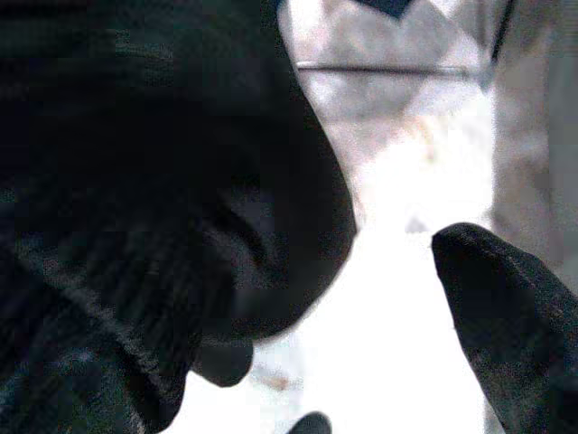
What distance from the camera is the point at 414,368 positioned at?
61.7cm

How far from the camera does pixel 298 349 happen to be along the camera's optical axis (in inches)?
25.94

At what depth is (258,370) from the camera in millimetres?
652

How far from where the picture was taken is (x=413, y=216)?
2.414 ft

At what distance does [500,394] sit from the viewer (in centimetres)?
7.2

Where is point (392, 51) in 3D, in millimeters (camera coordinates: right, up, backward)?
(256, 403, -897)

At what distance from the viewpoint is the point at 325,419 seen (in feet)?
1.979

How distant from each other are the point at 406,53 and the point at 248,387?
825 millimetres

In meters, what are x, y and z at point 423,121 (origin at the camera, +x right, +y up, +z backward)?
(0.302, 0.207, -0.815)

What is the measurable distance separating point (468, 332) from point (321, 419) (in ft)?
1.998

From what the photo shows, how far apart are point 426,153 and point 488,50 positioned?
30.8cm

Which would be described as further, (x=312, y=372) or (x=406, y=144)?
(x=406, y=144)

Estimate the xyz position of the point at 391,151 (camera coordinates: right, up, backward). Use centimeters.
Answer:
(22.6, 13.7, -80.3)

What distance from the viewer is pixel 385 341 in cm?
64.3

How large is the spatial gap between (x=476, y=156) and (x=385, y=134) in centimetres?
19.7

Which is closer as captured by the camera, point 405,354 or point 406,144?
point 405,354

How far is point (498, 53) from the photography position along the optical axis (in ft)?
2.718

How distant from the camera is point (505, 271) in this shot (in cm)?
7.2

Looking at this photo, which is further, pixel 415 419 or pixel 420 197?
pixel 420 197

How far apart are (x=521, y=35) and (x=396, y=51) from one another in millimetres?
286

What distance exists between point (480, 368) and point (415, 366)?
611 mm
